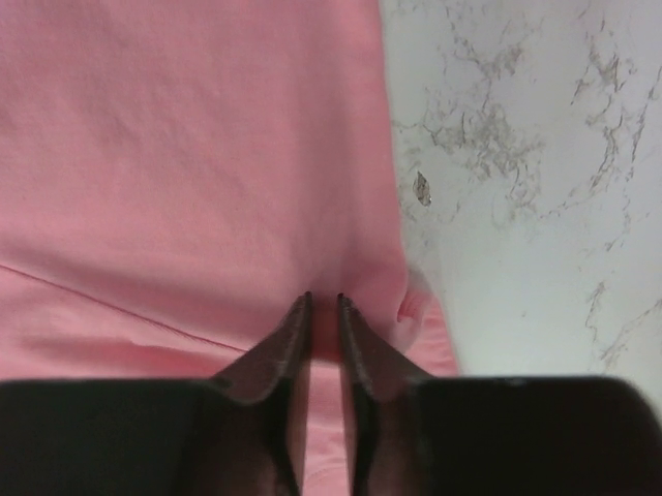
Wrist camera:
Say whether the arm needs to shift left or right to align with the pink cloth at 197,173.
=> left
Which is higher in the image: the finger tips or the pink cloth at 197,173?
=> the pink cloth at 197,173
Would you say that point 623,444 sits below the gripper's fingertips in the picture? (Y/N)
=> Y
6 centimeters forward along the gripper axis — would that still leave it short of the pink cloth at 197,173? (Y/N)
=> N
